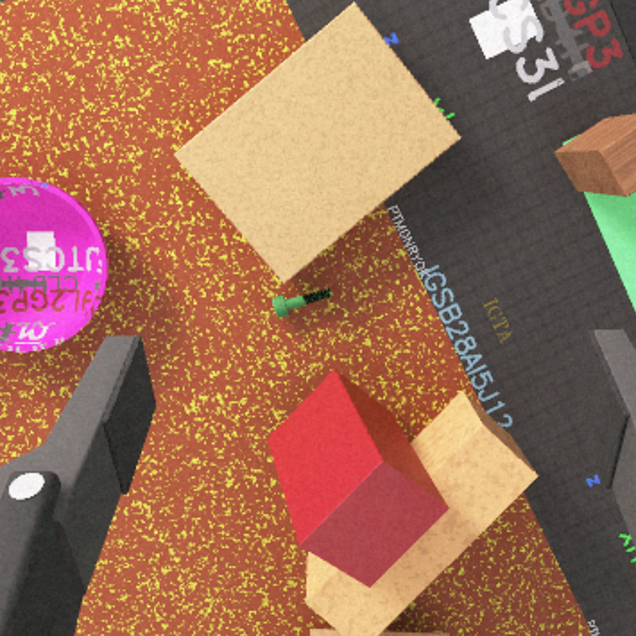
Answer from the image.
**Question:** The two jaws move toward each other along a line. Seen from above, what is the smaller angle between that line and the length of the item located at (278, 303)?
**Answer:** 15°.

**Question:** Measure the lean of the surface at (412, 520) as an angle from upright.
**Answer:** 70°.

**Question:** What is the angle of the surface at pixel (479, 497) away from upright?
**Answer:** 90°.

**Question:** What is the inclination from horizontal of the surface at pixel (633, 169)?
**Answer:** 0°.

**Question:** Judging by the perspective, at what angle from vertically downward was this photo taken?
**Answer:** 12°.

